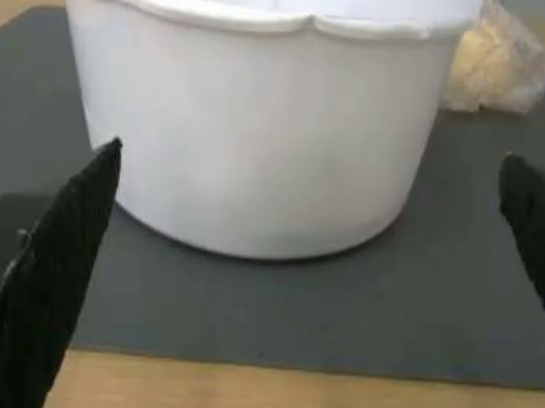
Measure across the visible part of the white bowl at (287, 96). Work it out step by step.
Physical size ≈ 16.5 cm
Edges: (78, 75), (436, 111)
Size in the image = √((436 − 78)² + (111 − 75)²) = 360 px
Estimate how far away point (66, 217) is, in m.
0.098
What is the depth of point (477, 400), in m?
0.184
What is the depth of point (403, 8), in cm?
30.7
